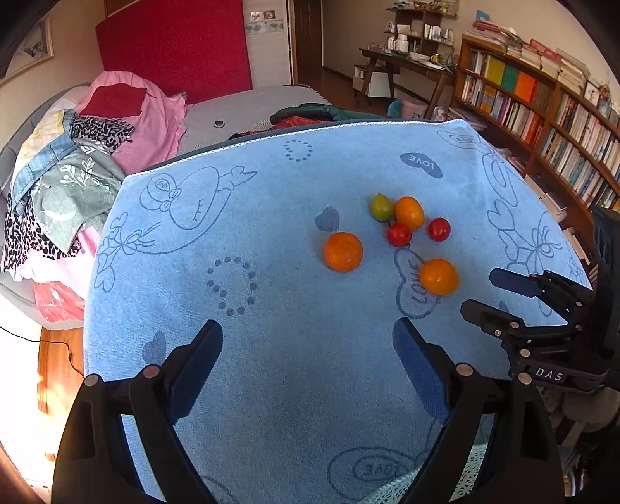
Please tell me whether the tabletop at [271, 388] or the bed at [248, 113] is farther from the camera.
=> bed
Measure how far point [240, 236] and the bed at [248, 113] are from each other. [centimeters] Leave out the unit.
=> 143.6
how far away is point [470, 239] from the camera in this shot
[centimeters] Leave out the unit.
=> 26.3
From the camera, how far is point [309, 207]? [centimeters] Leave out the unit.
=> 28.8
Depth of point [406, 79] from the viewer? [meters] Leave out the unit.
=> 1.930
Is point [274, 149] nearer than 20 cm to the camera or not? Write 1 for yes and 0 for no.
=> 0
